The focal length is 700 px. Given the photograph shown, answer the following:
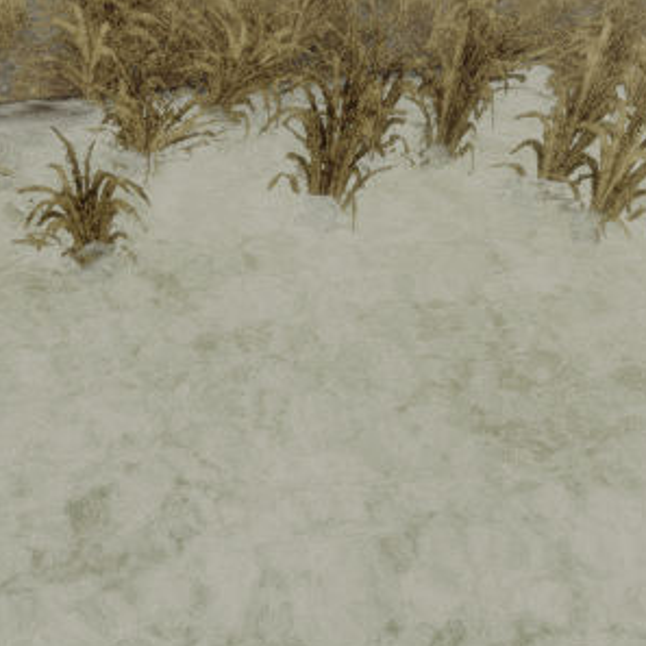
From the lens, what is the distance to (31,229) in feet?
16.9

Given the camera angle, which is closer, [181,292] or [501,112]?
[181,292]

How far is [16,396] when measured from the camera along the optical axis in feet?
14.1

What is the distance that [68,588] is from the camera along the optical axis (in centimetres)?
368

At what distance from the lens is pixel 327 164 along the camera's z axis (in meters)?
4.78

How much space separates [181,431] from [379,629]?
1513mm

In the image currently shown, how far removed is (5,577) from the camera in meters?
3.67

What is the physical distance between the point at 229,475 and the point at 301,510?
449 mm

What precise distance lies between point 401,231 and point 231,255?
144 centimetres

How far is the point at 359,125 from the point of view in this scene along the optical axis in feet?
14.3

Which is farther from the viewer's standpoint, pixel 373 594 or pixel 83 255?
pixel 83 255

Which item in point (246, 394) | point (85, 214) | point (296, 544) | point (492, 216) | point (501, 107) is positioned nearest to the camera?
point (296, 544)

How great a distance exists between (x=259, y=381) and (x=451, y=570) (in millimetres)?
1564

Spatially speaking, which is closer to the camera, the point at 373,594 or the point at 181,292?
the point at 373,594

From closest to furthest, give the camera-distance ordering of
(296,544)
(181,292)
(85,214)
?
(296,544), (85,214), (181,292)

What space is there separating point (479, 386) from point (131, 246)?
106 inches

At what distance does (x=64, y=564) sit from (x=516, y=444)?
2.66m

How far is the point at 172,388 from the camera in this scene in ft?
14.7

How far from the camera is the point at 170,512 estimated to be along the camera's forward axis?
13.1 feet

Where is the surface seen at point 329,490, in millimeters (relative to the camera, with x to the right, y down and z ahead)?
(45, 911, 4181)

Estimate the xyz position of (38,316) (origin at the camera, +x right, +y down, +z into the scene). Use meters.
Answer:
(-1.86, -0.08, 4.68)

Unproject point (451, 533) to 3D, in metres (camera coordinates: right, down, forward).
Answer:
(0.72, 1.13, 4.11)

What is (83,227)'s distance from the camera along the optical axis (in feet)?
13.9
